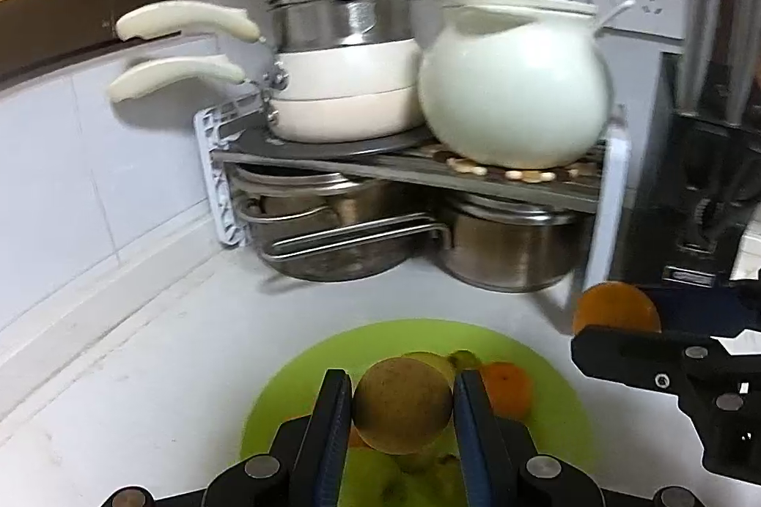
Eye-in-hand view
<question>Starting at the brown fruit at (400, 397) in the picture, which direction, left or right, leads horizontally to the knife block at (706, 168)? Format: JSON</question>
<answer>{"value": "right"}</answer>
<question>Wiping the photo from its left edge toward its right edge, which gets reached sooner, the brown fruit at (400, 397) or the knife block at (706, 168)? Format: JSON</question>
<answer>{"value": "the brown fruit"}</answer>
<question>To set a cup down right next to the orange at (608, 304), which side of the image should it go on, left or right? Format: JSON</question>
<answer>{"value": "right"}</answer>
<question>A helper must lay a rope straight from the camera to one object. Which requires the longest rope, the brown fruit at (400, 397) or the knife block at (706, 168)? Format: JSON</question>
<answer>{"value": "the knife block"}</answer>
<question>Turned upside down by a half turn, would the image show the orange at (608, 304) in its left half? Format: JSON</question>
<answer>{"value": "yes"}</answer>
